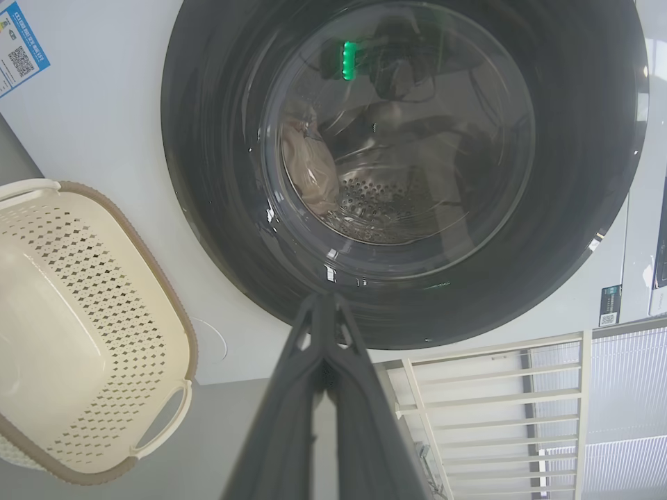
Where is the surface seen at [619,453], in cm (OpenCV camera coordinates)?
(161.1, 114.2, 176.1)

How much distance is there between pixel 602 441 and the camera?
1.741m

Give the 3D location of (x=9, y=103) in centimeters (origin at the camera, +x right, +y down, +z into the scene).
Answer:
(-38.8, -17.6, 39.5)

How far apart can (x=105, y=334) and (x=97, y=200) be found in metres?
0.206

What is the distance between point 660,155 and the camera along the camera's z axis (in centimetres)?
33.5

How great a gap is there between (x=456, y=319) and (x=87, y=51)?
50.9 centimetres

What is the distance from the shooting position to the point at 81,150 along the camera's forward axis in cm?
41.0

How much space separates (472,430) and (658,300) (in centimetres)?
177.7

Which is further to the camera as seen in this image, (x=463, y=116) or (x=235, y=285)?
(x=235, y=285)

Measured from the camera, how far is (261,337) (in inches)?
20.48

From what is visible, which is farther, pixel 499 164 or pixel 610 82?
pixel 499 164

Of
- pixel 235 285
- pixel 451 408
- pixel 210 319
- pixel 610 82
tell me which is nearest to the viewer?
pixel 610 82

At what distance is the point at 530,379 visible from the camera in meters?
1.655

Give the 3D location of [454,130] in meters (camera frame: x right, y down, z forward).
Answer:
(0.131, -0.128, 0.369)

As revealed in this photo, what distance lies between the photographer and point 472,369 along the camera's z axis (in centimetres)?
168.9

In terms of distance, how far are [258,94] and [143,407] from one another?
389 mm

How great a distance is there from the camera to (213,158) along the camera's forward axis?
1.198ft

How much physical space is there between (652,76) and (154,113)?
1.632 ft

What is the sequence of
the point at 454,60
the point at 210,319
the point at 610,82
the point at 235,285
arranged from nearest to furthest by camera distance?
the point at 610,82, the point at 454,60, the point at 235,285, the point at 210,319

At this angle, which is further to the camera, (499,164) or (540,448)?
(540,448)

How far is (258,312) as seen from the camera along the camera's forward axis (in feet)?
1.627

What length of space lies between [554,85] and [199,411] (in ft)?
2.311

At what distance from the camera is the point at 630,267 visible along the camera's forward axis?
1.289 ft
